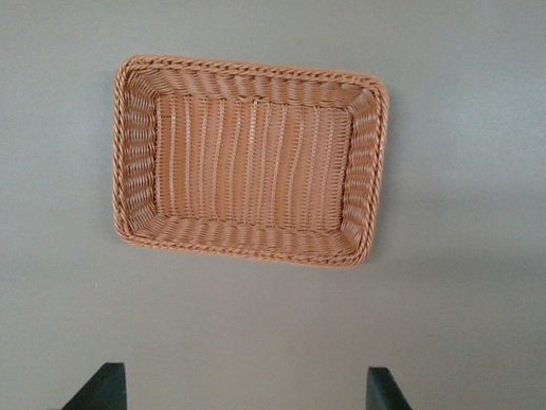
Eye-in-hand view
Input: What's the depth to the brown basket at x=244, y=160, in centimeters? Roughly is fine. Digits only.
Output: 58
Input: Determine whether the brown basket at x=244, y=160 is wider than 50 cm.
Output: no
